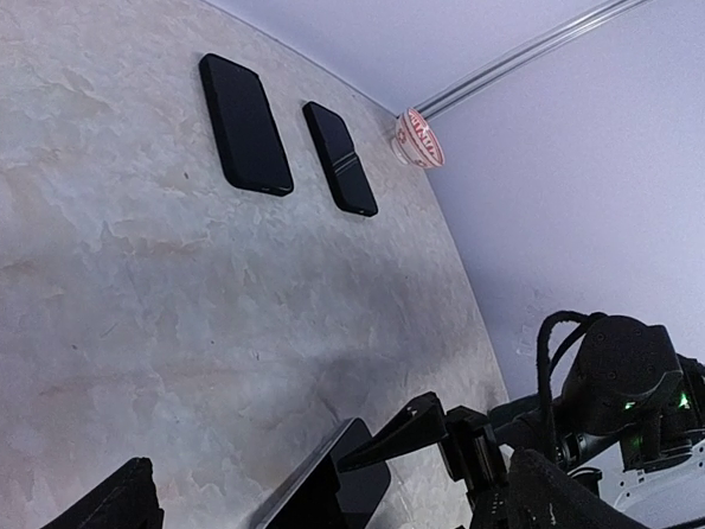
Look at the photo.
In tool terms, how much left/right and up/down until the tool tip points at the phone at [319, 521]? 0.006 m left and 0.171 m down
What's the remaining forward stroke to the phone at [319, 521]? 0.089 m
